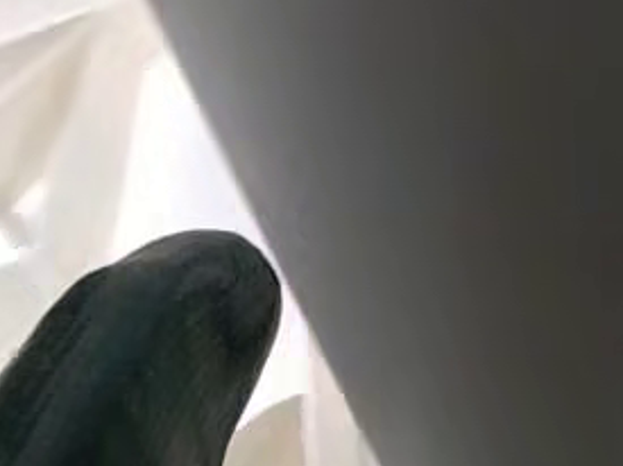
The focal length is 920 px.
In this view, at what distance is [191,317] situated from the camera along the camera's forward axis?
8.3 cm

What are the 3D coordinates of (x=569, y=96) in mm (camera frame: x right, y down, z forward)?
(13, -7, 44)

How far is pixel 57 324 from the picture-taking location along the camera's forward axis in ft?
0.261

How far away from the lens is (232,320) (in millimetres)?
90

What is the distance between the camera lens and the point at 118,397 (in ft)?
0.233

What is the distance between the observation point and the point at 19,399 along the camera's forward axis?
0.229 feet

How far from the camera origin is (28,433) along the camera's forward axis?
66 mm

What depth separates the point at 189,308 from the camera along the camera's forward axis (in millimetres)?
83

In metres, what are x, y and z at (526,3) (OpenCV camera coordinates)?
(0.010, -0.011, 0.041)

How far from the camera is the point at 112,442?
68mm

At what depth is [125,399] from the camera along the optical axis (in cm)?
7.1
